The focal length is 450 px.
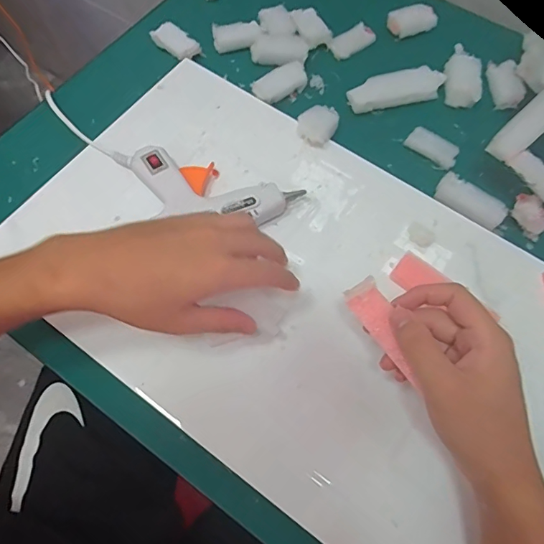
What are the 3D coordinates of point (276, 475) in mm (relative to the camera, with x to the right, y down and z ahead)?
(3, 152, 337)

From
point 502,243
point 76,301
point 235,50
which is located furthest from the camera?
point 235,50

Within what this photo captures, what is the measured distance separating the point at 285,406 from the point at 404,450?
96 millimetres

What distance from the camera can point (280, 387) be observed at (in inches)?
14.19

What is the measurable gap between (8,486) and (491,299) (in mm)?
501

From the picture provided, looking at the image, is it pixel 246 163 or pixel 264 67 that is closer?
pixel 246 163

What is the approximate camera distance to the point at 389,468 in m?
0.34

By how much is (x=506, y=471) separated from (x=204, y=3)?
1.853ft

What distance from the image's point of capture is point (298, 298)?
0.39 metres

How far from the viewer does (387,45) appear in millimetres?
521

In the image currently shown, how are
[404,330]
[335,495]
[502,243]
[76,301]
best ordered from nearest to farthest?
[76,301] < [404,330] < [335,495] < [502,243]

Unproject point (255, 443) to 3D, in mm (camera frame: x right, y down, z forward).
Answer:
(-12, 133, 347)

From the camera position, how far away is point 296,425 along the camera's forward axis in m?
0.35

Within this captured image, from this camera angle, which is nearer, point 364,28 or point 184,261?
point 184,261

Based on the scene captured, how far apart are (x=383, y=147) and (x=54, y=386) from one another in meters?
0.44

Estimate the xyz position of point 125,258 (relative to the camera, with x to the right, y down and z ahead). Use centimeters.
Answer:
(-8.8, -0.8, 27.0)

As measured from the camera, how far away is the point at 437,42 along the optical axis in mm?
514

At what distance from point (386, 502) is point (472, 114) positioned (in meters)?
0.39

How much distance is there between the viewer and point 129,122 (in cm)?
46.5

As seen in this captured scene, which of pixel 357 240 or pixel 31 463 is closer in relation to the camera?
pixel 357 240

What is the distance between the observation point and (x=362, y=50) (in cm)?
51.7

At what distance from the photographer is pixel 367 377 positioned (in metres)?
0.36

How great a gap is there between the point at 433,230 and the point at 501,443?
206 millimetres
